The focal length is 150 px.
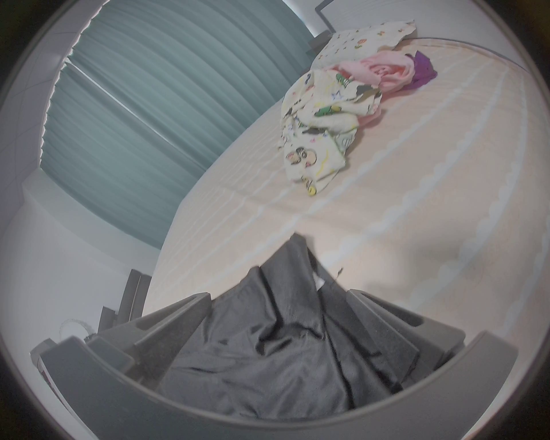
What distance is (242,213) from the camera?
12.85 inches

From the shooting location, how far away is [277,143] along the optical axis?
0.417m

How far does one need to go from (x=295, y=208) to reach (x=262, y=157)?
0.874 ft

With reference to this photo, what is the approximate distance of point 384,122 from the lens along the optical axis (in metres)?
0.190

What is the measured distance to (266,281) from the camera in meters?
0.182

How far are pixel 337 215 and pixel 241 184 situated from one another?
316 mm

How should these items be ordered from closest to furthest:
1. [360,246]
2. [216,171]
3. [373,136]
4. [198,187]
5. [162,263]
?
[360,246]
[373,136]
[162,263]
[216,171]
[198,187]

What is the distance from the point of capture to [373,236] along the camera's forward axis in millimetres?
134

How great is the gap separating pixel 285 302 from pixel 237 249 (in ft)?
0.492

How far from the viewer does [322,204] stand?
198 mm

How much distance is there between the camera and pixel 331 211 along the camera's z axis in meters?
0.182

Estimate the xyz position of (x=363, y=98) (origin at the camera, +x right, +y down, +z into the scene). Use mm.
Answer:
(146, -202, 180)

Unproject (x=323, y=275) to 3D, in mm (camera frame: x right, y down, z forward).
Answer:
(50, 56, 144)

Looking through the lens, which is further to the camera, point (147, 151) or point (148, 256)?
point (148, 256)

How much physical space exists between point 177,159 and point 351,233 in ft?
5.810

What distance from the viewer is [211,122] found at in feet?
3.938

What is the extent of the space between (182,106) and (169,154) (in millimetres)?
508

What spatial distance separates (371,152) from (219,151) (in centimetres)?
154.6

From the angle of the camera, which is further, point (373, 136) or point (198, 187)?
point (198, 187)

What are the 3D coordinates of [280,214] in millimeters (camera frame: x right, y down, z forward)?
(9, -9, 242)

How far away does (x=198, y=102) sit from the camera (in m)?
1.042

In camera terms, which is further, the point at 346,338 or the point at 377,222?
the point at 377,222

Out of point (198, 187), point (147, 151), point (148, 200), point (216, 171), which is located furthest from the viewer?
point (148, 200)
